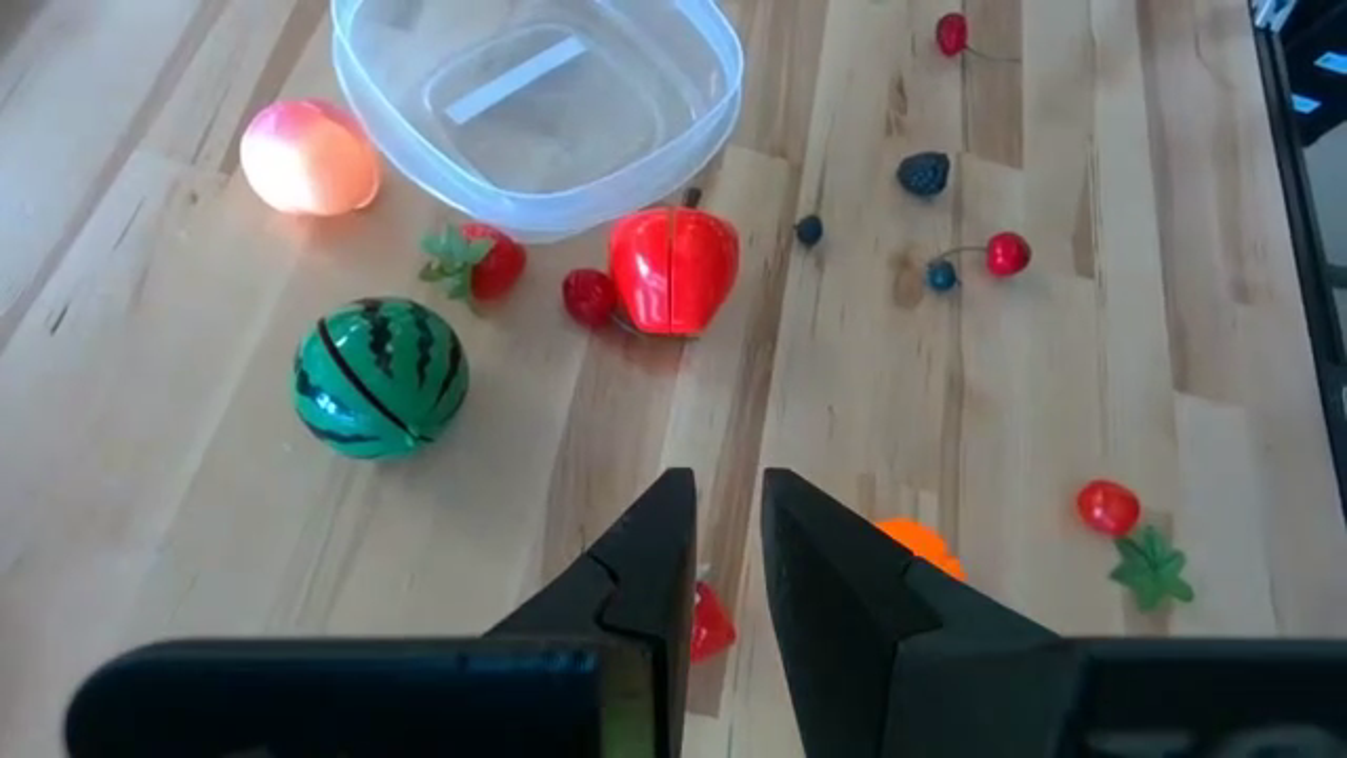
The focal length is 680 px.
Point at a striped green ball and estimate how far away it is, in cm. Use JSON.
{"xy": [382, 365], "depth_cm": 23.5}
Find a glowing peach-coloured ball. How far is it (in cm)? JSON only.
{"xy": [306, 150], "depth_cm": 28.0}
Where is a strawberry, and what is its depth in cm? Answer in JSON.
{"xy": [478, 262], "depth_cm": 28.8}
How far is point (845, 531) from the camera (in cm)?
8.2
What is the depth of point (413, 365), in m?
0.241
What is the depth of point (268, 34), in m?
0.342
